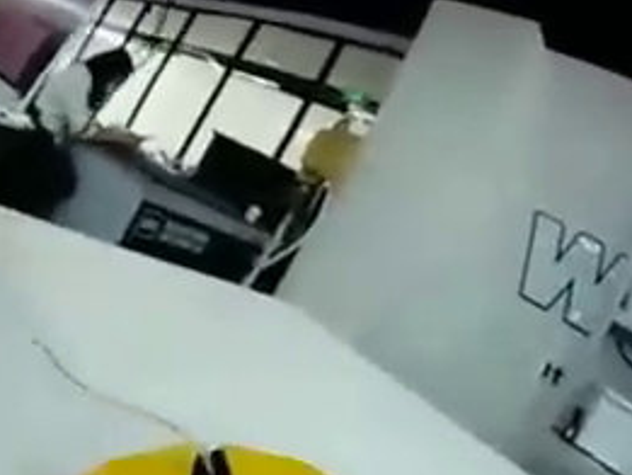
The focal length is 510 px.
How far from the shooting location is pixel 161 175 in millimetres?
2517

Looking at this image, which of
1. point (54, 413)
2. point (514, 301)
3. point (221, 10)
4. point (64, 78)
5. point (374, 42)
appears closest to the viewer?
point (54, 413)

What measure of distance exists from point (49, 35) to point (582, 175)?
276.5cm

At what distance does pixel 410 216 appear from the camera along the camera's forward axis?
9.546ft

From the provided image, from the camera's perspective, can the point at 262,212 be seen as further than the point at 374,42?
No

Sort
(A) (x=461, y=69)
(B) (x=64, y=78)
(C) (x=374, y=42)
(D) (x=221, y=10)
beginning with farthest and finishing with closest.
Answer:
(D) (x=221, y=10)
(C) (x=374, y=42)
(A) (x=461, y=69)
(B) (x=64, y=78)

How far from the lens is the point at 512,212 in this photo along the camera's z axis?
2.723 metres

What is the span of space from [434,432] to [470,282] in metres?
1.984

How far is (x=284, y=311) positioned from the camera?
3.725 feet

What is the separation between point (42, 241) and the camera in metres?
0.611

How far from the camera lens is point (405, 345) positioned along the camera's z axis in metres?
2.785

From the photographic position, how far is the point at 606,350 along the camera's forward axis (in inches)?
91.61

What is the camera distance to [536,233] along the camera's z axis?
104.27 inches

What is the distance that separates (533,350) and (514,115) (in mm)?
1297

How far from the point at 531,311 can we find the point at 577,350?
0.339m

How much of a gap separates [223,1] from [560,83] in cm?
354.6

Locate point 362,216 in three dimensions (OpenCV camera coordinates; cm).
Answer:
(27.2, -11.7, 300.0)

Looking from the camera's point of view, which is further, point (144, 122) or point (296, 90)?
point (144, 122)

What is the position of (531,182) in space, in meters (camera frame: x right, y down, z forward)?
(1.233, -0.284, 2.707)

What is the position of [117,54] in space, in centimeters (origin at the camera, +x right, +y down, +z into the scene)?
(-104.5, -99.9, 249.3)

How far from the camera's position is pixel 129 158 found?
2.502m

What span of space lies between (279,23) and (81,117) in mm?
2649

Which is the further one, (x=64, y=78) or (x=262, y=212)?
(x=262, y=212)
